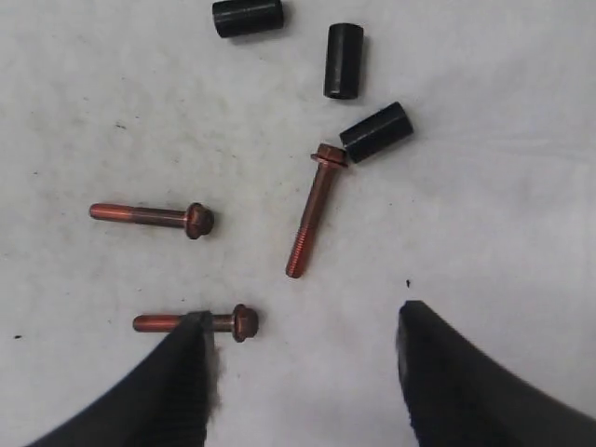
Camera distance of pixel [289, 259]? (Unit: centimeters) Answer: 24.7 cm
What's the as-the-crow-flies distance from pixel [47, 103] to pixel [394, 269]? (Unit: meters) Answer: 0.219 m
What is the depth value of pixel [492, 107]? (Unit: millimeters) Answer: 230 mm
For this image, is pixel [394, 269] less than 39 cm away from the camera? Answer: yes
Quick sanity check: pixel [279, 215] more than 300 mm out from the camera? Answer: no
